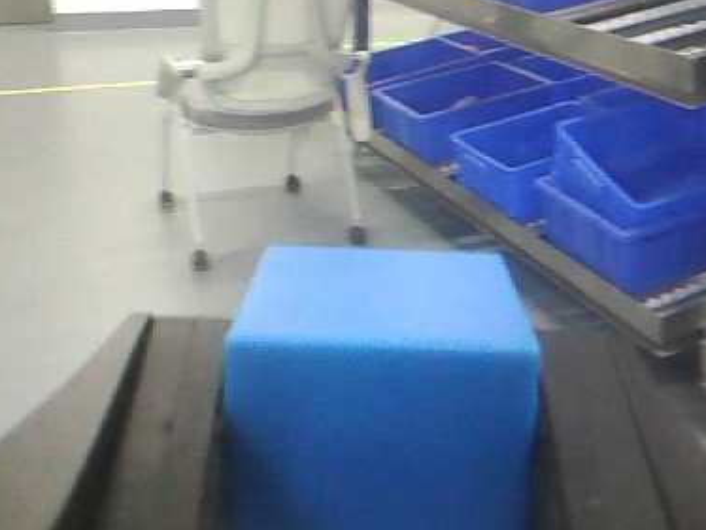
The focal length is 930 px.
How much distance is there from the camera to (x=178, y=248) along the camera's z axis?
9.366ft

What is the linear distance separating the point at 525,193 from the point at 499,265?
2.256 meters

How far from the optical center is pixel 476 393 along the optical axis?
3.62 inches

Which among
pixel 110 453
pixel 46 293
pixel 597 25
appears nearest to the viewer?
pixel 110 453

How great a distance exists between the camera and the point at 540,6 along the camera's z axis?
1.848 meters

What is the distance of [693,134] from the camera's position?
2203 millimetres

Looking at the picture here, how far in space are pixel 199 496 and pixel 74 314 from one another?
8.218 feet

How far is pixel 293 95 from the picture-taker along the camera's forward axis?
103.21 inches

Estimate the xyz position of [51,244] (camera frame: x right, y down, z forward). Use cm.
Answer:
(-92.6, -6.5, 284.7)

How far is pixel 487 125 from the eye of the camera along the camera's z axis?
253.1cm

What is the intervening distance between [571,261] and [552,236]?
9.7cm

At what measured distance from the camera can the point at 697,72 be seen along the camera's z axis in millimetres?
1480

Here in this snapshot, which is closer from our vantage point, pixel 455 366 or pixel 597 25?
pixel 455 366

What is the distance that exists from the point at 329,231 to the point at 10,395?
110.9cm

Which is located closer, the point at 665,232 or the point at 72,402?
the point at 72,402

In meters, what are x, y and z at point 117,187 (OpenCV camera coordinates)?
(-0.837, -0.276, 3.273)

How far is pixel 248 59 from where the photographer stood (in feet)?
8.296

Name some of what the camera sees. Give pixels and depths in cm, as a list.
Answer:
- blue block (384, 440): 9.4 cm
